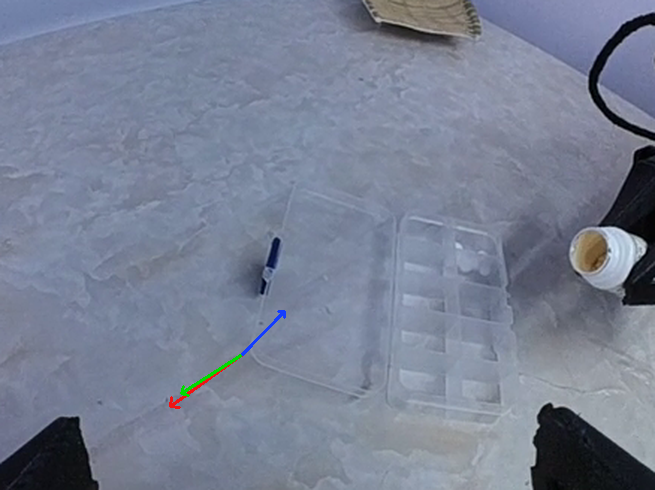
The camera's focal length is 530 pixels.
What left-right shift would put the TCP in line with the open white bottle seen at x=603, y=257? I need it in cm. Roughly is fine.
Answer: 13 cm right.
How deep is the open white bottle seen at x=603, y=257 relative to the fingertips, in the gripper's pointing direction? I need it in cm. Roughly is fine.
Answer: 11 cm.
